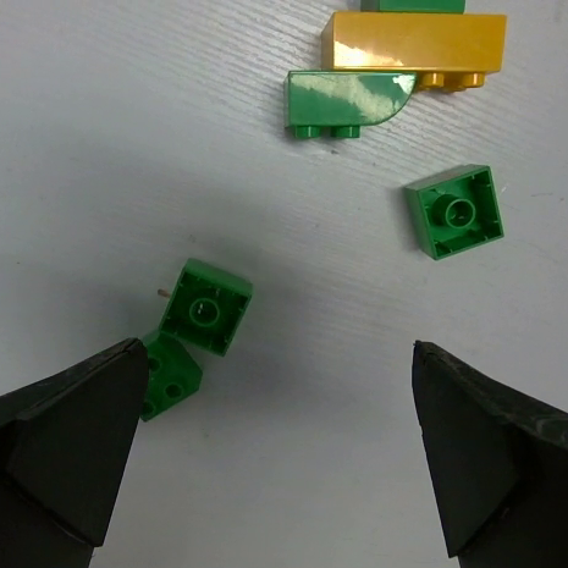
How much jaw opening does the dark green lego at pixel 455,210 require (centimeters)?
3.4 cm.

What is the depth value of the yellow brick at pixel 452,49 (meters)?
0.173 m.

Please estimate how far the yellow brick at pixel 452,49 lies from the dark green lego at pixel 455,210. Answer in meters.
0.067 m.

